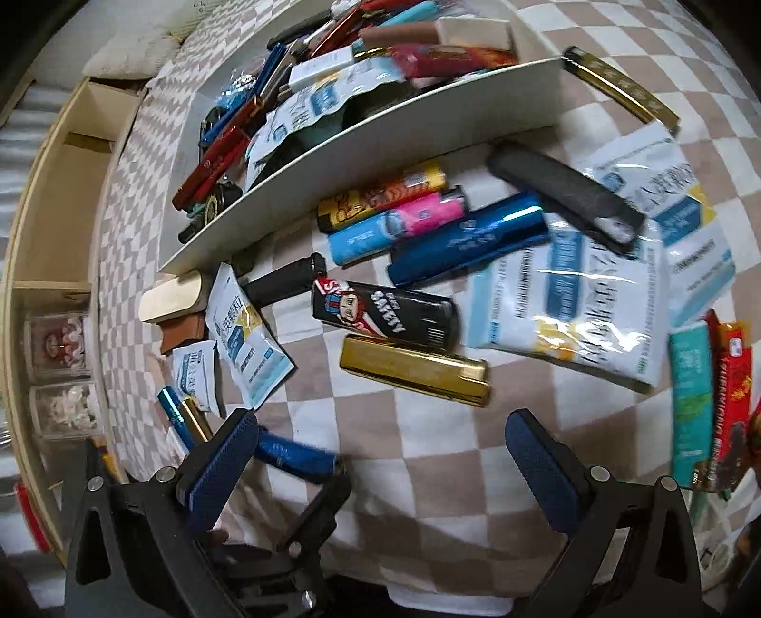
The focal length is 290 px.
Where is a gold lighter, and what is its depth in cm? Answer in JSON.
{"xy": [414, 376], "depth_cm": 13.1}
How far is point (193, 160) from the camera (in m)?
0.236
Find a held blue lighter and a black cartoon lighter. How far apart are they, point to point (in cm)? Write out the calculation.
Held blue lighter: pixel (295, 459), depth ≈ 16.0 cm
Black cartoon lighter: pixel (381, 314), depth ≈ 14.1 cm
Offset in the image plane ≈ 10.1 cm
Depth offset = 16.0 - 14.1 = 1.9 cm
Total distance = sqrt(offset in the image plane^2 + depth offset^2) = sqrt(10.1^2 + 1.9^2) = 10.3 cm
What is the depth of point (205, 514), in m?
0.060
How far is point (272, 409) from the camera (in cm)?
19.0
